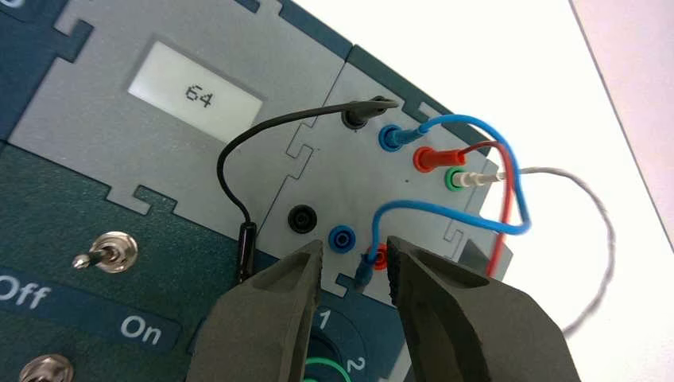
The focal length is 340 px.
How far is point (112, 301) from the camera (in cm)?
14.0
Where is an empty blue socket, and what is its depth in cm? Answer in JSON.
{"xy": [342, 235], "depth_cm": 17.1}
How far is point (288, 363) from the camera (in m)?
0.07
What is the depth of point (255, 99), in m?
0.15
